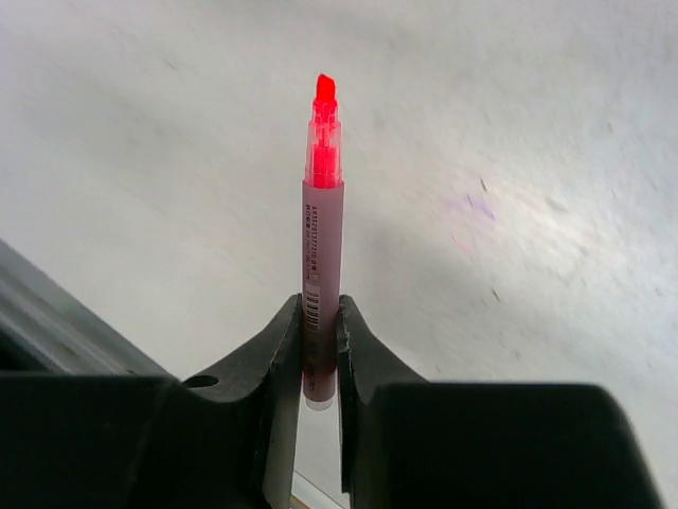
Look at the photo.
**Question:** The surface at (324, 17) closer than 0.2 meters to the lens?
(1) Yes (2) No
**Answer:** 2

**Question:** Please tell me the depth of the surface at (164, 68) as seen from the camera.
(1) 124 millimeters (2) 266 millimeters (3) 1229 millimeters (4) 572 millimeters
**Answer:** 2

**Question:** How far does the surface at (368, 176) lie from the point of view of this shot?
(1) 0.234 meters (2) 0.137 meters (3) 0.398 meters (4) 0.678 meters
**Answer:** 1

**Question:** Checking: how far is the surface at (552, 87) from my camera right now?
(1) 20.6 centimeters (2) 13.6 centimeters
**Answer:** 1

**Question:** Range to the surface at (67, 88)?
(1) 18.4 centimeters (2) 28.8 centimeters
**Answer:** 2

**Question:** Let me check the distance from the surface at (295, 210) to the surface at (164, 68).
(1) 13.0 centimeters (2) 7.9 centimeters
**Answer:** 1

